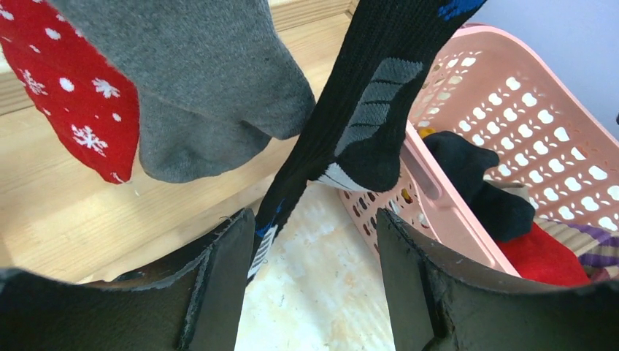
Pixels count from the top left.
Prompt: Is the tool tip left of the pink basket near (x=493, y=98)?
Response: yes

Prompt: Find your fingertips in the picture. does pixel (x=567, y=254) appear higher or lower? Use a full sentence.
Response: In the picture, pixel (x=567, y=254) appears lower than the fingertips.

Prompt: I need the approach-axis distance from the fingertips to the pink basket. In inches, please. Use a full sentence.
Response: Along the gripper's pointing direction, the pink basket lies ahead of the fingertips by 7.7 in.

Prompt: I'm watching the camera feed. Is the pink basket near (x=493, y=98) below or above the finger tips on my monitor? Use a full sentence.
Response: In the 2D image, the pink basket near (x=493, y=98) is above the finger tips.

